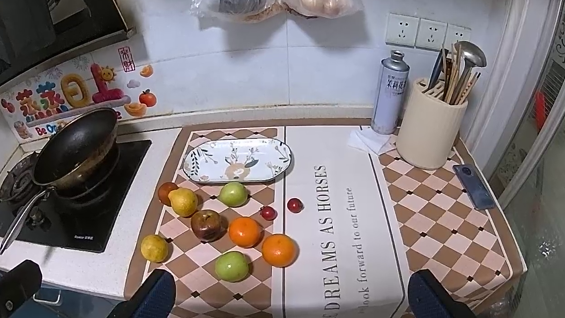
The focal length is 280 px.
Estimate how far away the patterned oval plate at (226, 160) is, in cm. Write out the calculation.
Physical size: about 27.9 cm
Endpoints: (183, 161), (291, 159)
Size in pixels = sqrt((291 - 183)^2 + (161 - 159)^2) = 108 px
Distance = focal length * physical size / size in pixels = 280 * 27.9 / 108 = 72.3 cm
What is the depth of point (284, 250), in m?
0.50
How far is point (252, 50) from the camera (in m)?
0.68
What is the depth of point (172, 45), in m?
0.64
